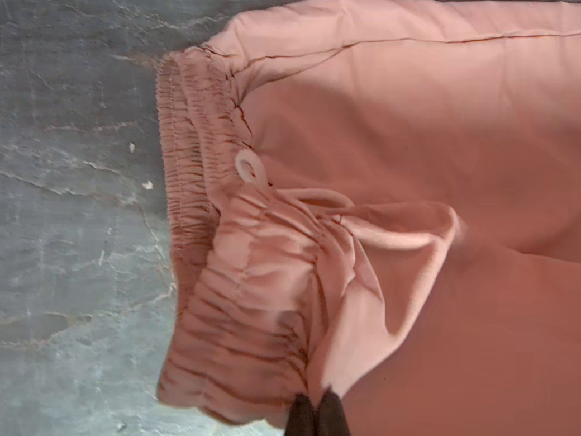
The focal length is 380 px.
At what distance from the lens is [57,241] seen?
27.2 centimetres

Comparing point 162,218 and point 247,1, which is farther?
point 247,1

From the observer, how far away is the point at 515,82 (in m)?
0.362

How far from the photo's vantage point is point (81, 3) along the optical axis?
289mm

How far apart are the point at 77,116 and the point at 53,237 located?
0.082 m

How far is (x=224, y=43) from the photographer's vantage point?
0.951ft

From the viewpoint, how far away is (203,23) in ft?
1.010

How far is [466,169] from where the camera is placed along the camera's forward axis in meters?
0.337

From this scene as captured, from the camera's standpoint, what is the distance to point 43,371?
263mm

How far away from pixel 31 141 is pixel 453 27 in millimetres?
367

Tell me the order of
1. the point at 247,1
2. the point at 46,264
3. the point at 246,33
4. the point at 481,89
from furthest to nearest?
the point at 481,89 > the point at 247,1 > the point at 246,33 > the point at 46,264

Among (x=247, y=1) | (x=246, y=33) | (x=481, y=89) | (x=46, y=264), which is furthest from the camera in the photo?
(x=481, y=89)

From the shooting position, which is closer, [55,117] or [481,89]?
[55,117]

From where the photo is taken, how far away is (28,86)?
277mm

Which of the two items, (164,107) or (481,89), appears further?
(481,89)

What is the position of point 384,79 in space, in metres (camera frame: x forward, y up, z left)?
(0.330, 0.116, -0.085)

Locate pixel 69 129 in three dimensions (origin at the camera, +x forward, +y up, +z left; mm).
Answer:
(280, 60, 157)

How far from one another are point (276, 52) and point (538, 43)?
0.281 metres

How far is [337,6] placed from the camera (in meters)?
0.318

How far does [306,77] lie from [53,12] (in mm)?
193

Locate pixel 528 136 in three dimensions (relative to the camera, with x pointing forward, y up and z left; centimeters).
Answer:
(35.9, 7.6, -23.9)

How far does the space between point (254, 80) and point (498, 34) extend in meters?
0.255
